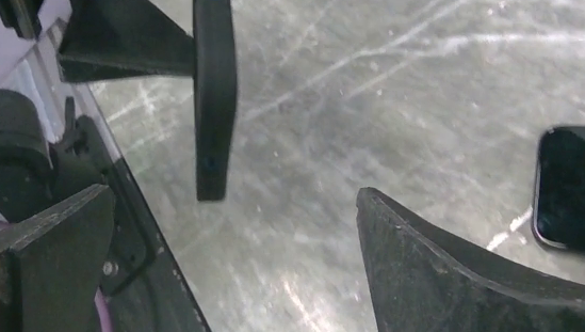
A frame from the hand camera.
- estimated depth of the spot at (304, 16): 0.395 metres
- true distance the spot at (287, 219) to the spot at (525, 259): 0.149 metres
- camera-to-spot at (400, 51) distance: 0.342 metres
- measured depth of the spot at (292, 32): 0.394 metres
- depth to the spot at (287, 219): 0.337 metres
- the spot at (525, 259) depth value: 0.265 metres
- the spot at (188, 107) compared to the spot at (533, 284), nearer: The spot at (533, 284)
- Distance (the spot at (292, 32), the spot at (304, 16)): 0.017 metres
